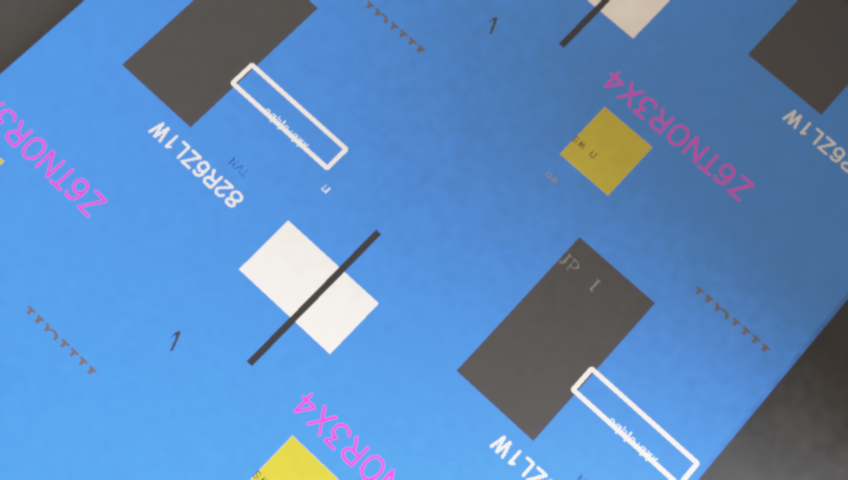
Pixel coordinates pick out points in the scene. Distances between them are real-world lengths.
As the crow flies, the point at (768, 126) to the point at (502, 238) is 61 mm.
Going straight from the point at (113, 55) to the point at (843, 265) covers 153 mm.
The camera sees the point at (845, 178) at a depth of 243 mm.
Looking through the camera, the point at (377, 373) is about 226 mm away.
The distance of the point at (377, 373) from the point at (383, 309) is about 13 mm.
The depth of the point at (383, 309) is 230 mm.
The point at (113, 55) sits 241 mm from the camera.
